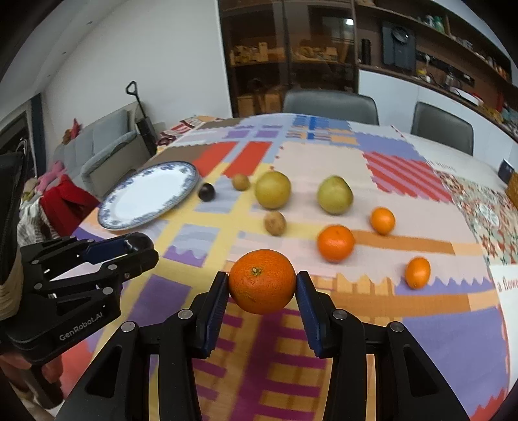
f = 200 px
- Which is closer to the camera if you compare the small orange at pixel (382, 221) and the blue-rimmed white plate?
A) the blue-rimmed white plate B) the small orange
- B
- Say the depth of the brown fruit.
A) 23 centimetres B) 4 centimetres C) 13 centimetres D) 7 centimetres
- A
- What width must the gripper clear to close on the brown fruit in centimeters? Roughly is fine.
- 3 centimetres
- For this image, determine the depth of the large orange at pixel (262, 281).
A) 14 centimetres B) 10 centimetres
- B
